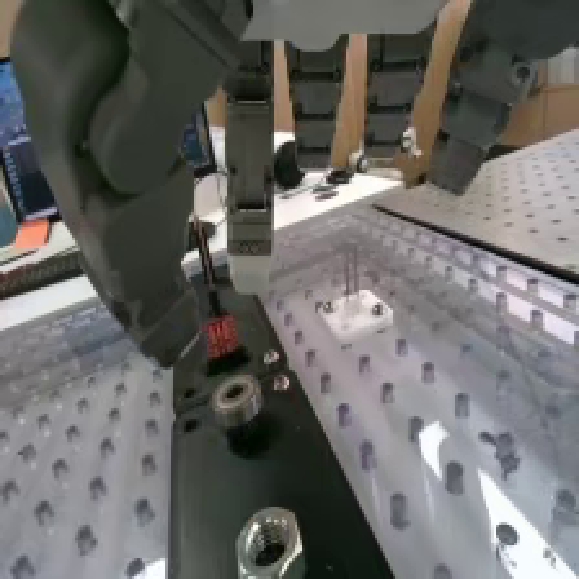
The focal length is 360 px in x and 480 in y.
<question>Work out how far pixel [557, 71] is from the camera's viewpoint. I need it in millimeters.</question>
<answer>roughly 2288 mm</answer>
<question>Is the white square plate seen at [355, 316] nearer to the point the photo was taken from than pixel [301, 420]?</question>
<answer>no</answer>
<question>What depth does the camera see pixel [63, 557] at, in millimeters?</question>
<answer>roughly 147 mm</answer>
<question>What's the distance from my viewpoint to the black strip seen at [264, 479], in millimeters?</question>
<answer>roughly 144 mm</answer>
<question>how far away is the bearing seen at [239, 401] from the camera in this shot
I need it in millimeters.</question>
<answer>roughly 159 mm</answer>
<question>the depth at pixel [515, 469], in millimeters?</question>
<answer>roughly 132 mm</answer>
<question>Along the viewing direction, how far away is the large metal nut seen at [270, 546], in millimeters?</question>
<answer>roughly 109 mm</answer>
